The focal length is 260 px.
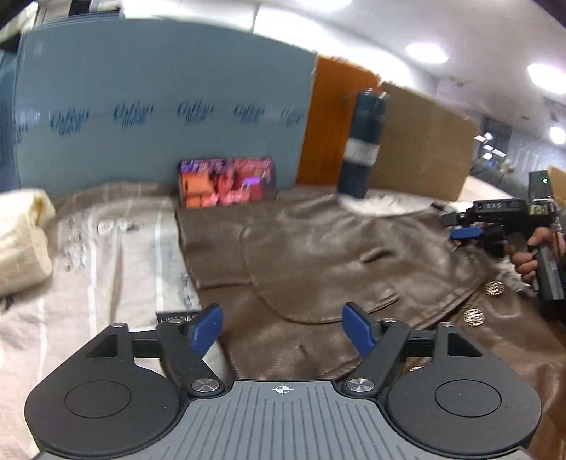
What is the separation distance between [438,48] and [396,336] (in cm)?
452.0

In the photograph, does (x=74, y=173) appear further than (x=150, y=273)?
Yes

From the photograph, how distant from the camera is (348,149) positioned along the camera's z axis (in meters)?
0.48

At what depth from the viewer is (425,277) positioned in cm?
26.3

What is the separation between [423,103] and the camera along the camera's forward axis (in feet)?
1.73

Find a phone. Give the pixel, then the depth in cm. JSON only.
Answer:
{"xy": [228, 181], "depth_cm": 37.1}

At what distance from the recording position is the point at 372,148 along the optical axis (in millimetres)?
467

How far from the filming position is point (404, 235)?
1.142 ft

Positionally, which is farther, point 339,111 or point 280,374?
point 339,111

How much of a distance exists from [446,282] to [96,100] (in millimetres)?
463

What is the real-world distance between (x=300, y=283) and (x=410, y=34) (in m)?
4.30

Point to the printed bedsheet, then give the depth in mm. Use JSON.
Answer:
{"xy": [116, 247], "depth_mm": 223}

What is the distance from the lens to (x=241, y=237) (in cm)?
24.9

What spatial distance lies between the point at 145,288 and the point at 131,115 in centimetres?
21.8

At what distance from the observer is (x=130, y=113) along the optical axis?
256 millimetres

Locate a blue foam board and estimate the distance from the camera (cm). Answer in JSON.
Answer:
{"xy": [159, 106], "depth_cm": 27.5}

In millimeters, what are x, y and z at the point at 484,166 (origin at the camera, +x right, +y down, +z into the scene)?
(1484, -573, 1481)

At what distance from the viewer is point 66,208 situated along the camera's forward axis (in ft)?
0.79

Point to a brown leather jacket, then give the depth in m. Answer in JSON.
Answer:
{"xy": [318, 269], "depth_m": 0.241}

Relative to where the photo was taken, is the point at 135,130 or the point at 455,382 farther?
the point at 135,130

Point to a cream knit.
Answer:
[21,240]

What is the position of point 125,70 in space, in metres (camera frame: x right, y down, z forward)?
(-0.190, -0.208, 0.222)
